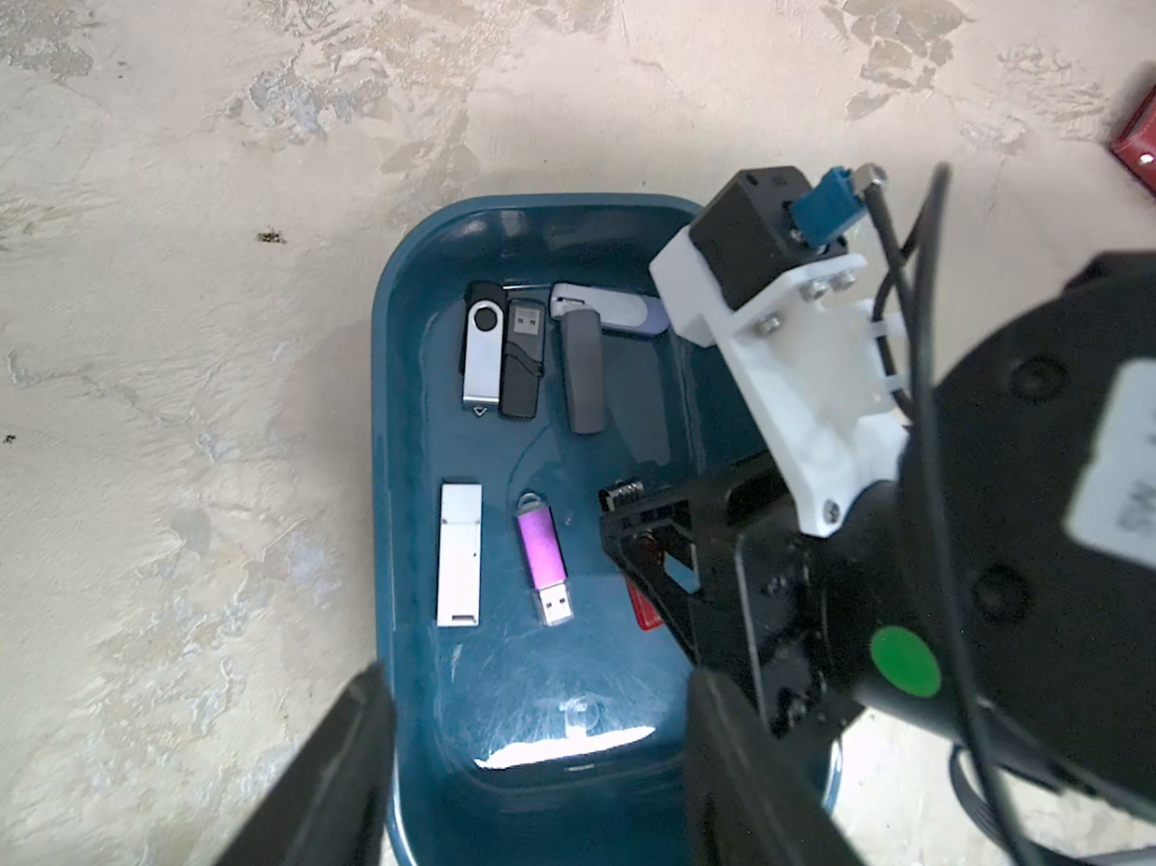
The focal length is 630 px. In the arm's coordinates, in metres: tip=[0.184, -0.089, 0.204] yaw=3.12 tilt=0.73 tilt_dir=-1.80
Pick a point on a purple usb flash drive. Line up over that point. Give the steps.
Purple usb flash drive: at (533, 511)
Going straight down, the gripper lands at: (474, 585)
Gap right in the image ~ 0.025 m
Gap up in the image ~ 0.030 m
Image right, in the arm's axes = (cos(yaw), sin(yaw)) = (cos(3.12), sin(3.12)) = (-1.000, 0.022)
Image up, in the arm's axes = (-sin(yaw), cos(yaw)) = (-0.022, -1.000)
Move = gap right * image right + gap up * image up = 0.025 * (-1.000, 0.022) + 0.030 * (-0.022, -1.000) = (-0.026, -0.029) m
Goal = tip + move = (0.184, -0.089) + (-0.026, -0.029) = (0.158, -0.118) m
Distance to move = sqrt((-0.026)**2 + (-0.029)**2) = 0.039 m
Lined up already (within 0.02 m)? 0.039 >= 0.02, so no
